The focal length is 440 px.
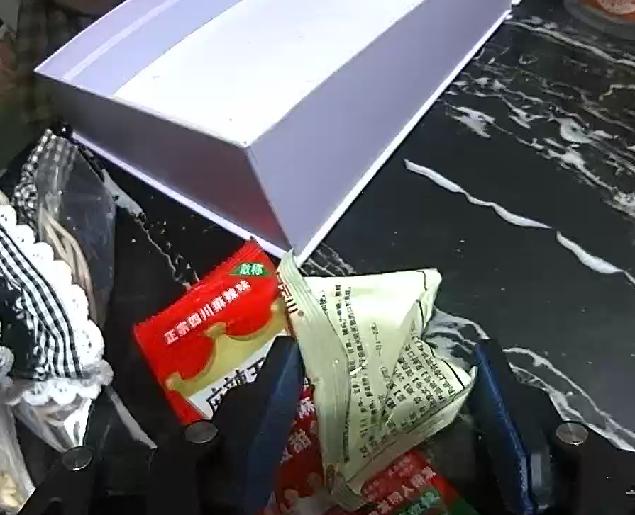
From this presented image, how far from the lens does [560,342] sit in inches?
4.79

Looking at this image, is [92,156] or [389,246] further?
[92,156]

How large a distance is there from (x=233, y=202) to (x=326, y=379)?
0.249 ft

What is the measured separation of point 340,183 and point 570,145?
0.341ft

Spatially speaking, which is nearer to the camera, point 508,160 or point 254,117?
point 508,160

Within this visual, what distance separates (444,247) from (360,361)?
6.0cm

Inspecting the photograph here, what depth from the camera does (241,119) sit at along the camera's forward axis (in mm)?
218

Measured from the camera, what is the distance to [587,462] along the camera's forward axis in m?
0.061

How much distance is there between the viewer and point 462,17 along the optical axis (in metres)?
0.184

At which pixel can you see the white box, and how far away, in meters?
[283,61], 0.244 meters

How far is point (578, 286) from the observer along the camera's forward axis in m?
0.130

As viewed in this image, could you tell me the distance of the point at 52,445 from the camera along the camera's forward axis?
0.143 meters

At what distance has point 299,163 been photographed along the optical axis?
13.9 cm

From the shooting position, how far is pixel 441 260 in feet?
0.491

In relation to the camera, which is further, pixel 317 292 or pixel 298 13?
pixel 298 13

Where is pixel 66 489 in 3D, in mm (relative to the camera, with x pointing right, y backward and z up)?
(-49, -64, -44)

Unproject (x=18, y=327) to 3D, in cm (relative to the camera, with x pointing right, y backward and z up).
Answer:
(-10.1, -12.0, -2.4)

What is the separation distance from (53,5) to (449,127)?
0.736m
